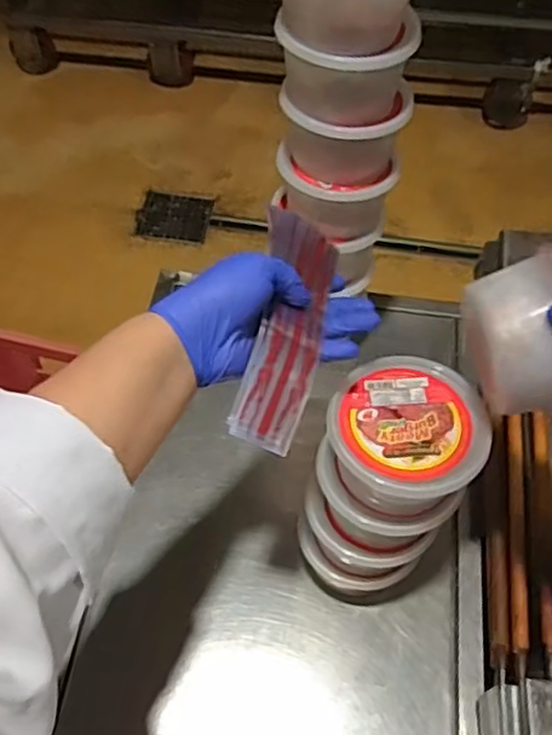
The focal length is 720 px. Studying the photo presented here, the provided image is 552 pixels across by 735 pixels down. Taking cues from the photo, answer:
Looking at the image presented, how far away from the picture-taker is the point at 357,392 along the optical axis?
54.2cm

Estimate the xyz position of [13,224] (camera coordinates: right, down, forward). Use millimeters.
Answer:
(-771, -416, 2179)

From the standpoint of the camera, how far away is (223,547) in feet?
2.350

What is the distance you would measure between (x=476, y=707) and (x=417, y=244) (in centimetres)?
168.6

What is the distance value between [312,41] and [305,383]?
0.939 feet

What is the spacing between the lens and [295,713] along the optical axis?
0.643m

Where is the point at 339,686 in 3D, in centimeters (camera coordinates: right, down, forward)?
(6.0, 29.9, 65.0)

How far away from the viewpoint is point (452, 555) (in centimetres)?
72.8

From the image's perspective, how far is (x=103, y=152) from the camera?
2311 mm

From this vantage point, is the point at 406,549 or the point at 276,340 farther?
the point at 406,549

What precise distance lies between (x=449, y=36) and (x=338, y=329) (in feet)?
7.307

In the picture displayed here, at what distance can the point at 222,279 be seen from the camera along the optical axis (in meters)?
0.452

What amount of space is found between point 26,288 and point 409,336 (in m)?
1.500

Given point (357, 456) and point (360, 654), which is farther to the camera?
point (360, 654)

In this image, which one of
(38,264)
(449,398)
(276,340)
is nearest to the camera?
(276,340)

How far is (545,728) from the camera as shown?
54.4 centimetres

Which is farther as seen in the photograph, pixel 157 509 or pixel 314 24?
pixel 157 509

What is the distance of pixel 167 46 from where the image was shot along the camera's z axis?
2.482m

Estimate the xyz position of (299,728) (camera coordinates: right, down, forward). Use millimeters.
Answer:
(22, 332, 637)

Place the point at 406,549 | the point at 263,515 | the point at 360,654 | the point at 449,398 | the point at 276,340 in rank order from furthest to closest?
the point at 263,515, the point at 360,654, the point at 406,549, the point at 449,398, the point at 276,340

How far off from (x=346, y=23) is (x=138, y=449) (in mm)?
365

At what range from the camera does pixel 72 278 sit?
2113mm

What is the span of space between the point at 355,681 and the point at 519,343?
373mm
